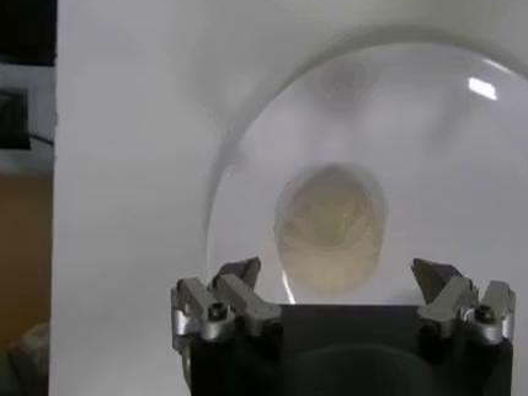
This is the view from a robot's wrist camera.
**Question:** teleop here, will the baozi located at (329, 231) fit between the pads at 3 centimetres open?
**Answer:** nope

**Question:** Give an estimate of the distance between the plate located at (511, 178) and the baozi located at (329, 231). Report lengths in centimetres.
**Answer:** 16.4

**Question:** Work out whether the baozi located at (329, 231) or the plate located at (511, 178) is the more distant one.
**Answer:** plate

